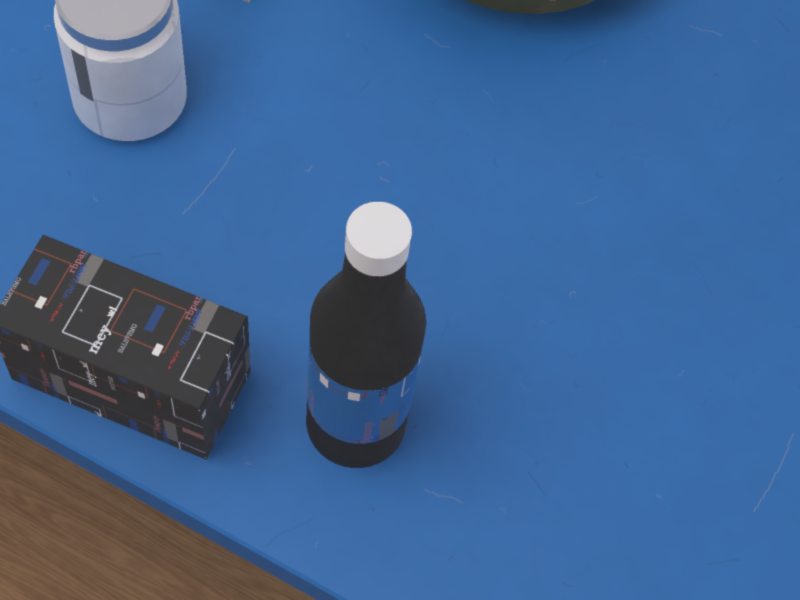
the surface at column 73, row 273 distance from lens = 81.7 cm.
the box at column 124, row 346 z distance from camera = 79.9 cm.
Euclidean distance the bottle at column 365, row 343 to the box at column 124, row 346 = 15.4 cm.
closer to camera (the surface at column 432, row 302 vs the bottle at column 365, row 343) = The bottle at column 365, row 343.
